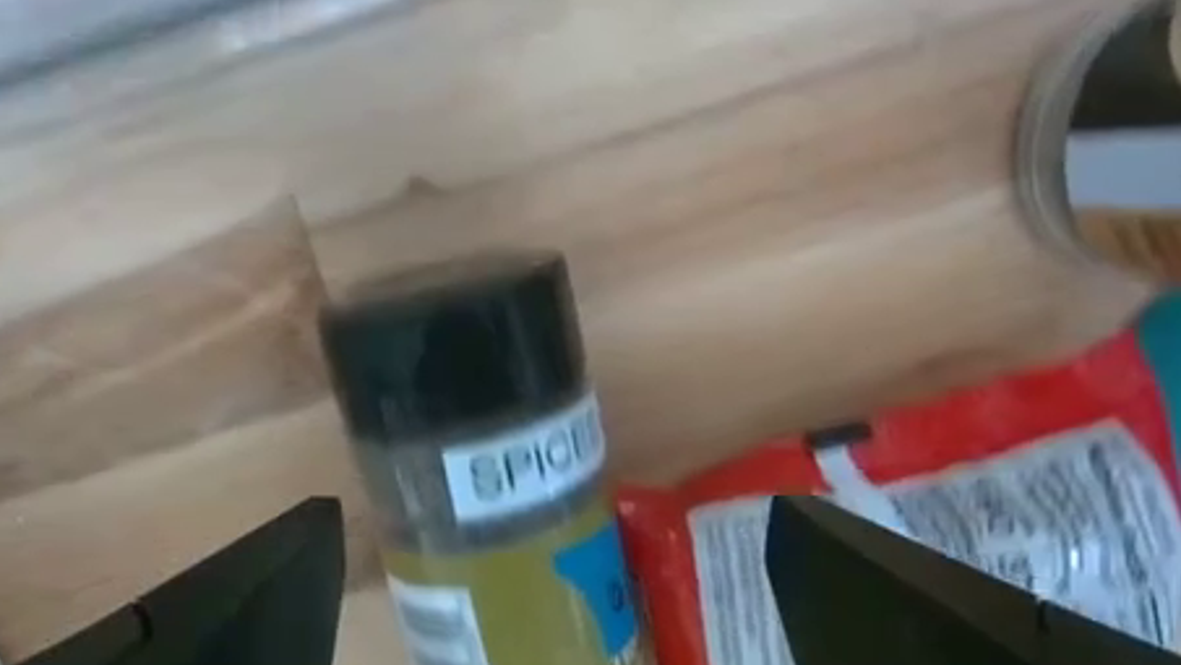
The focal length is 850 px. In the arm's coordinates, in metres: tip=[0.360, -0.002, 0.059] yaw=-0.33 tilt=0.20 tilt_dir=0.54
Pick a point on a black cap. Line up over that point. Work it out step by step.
Black cap: at (447, 358)
Going straight down, the gripper lands at: (534, 477)
Offset right in the picture ≈ -0.014 m
Offset up in the picture ≈ 0.019 m
Picture right, in the arm's axes = (cos(yaw), sin(yaw)) = (cos(-0.33), sin(-0.33)) = (0.946, -0.324)
Picture up, in the arm's axes = (-sin(yaw), cos(yaw)) = (0.324, 0.946)
Move = offset right · picture right + offset up · picture up = -0.014 · (0.946, -0.324) + 0.019 · (0.324, 0.946) = (-0.007, 0.023) m
New position = tip + move = (0.360, -0.002) + (-0.007, 0.023) = (0.353, 0.021) m
Distance to move = √((-0.007)² + 0.023²) = 0.024 m
Lined up to begin with (within 0.02 m)? 0.024 ≥ 0.02, so no
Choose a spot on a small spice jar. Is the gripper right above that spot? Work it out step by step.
Small spice jar: at (494, 561)
Going straight down, the gripper lands at: (534, 477)
Offset right in the picture ≈ -0.007 m
Offset up in the picture ≈ -0.015 m
Picture right, in the arm's axes = (cos(yaw), sin(yaw)) = (cos(-0.33), sin(-0.33)) = (0.946, -0.324)
Picture up, in the arm's axes = (-sin(yaw), cos(yaw)) = (0.324, 0.946)
Move = offset right · picture right + offset up · picture up = -0.007 · (0.946, -0.324) + (-0.015) · (0.324, 0.946) = (-0.011, -0.012) m
New position = tip + move = (0.360, -0.002) + (-0.011, -0.012) = (0.349, -0.014) m
Distance to move = √((-0.011)² + (-0.012)²) = 0.016 m
Lined up (within 0.02 m)? 0.016 < 0.02, so yes
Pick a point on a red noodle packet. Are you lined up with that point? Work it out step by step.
Red noodle packet: at (1036, 512)
Going straight down, the gripper lands at: (534, 477)
Offset right in the picture ≈ 0.100 m
Offset up in the picture ≈ -0.015 m
Picture right, in the arm's axes = (cos(yaw), sin(yaw)) = (cos(-0.33), sin(-0.33)) = (0.946, -0.324)
Picture up, in the arm's axes = (-sin(yaw), cos(yaw)) = (0.324, 0.946)
Move = offset right · picture right + offset up · picture up = 0.100 · (0.946, -0.324) + (-0.015) · (0.324, 0.946) = (0.090, -0.047) m
New position = tip + move = (0.360, -0.002) + (0.090, -0.047) = (0.450, -0.049) m
Distance to move = √(0.090² + (-0.047)²) = 0.102 m
Lined up (within 0.02 m)? 0.102 ≥ 0.02, so no
